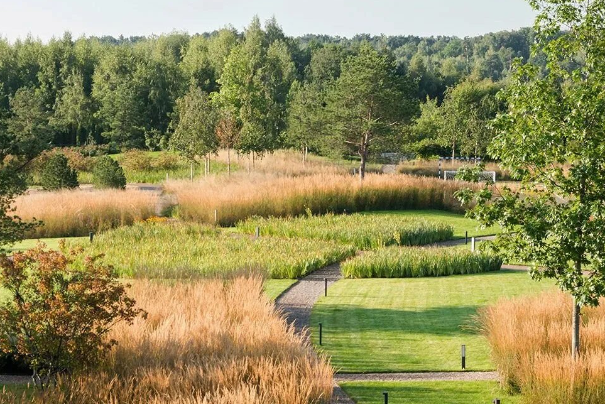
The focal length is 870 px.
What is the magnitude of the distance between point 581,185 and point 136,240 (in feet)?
52.7

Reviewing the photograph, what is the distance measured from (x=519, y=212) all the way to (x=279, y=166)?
101 feet

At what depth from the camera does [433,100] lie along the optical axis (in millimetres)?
73917

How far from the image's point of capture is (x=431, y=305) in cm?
1867

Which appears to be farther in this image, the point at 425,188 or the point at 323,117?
the point at 323,117

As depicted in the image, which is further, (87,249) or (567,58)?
(87,249)

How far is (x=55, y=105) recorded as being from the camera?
6425 centimetres

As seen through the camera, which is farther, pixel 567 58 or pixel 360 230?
pixel 360 230

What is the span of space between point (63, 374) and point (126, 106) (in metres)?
48.6

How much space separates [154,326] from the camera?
1426 cm

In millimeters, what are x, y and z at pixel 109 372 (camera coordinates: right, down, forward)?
(-2551, 2251, 11556)

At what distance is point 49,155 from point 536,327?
30.4 m

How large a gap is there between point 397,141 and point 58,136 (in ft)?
99.6

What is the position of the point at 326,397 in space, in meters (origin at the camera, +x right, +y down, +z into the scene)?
(0.30, 2.40, 10.71)

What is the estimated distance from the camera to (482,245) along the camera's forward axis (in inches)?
495

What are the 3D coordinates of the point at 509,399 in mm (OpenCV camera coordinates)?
(2938, 2797, 12336)

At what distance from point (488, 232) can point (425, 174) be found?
15.3 metres

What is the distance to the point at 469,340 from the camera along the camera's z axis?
612 inches

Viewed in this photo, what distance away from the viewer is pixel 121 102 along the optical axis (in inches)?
2314

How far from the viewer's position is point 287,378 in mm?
10563

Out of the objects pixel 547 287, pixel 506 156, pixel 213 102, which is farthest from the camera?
pixel 213 102

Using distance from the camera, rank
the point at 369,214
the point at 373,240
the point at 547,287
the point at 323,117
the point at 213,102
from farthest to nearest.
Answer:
the point at 213,102, the point at 323,117, the point at 369,214, the point at 373,240, the point at 547,287

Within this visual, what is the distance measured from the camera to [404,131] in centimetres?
4290
